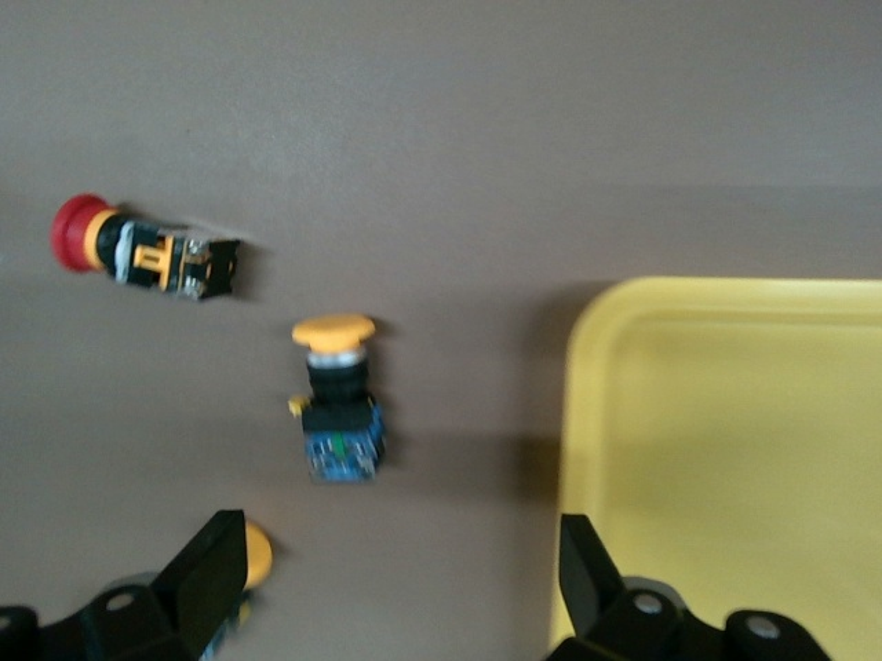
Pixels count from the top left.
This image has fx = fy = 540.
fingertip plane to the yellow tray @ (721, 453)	3.9in
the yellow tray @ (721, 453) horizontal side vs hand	Right
